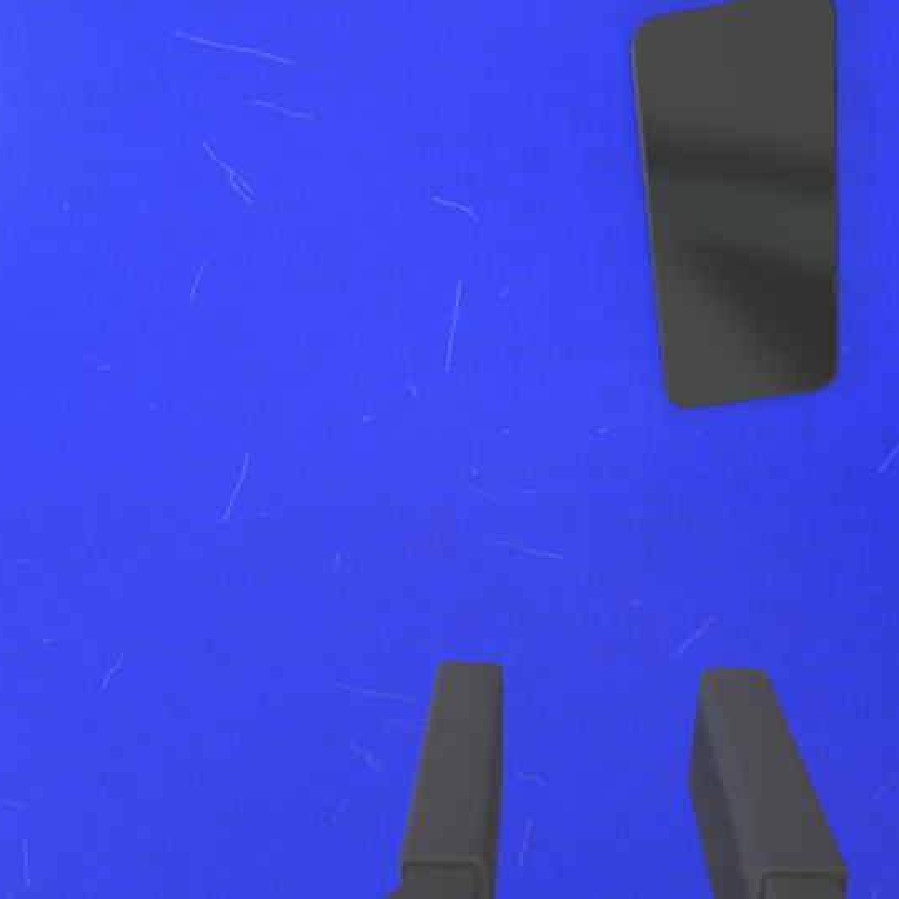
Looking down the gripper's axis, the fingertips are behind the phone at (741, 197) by 23.9 cm.
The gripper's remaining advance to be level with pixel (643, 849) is 25.2 cm.
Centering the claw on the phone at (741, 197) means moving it 7.2 cm right and 6.0 cm up.
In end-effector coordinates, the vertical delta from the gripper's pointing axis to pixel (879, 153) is 7.6 cm up.
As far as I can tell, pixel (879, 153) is 31.6 cm from the camera.
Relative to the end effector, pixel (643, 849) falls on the right.
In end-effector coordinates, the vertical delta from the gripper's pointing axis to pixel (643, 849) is 32.3 cm down.
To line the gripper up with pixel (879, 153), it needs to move 12.7 cm right.
